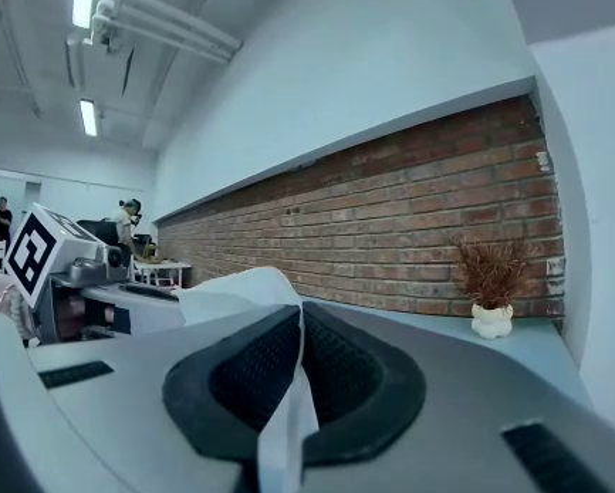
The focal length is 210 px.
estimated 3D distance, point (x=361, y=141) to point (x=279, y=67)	31.1 inches
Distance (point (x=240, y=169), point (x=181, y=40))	59.6 inches
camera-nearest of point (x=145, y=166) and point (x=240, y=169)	Point (x=240, y=169)
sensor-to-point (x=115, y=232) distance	47.4 inches
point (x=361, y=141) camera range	30.0 inches
